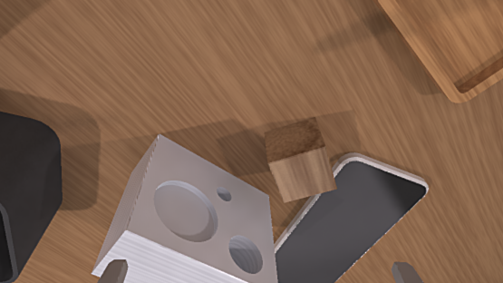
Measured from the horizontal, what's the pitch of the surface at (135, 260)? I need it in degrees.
0°

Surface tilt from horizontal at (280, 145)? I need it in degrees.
90°

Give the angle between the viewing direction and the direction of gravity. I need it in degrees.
34°

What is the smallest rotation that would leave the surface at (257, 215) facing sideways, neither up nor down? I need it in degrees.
0°

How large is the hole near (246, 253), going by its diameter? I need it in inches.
1 inch

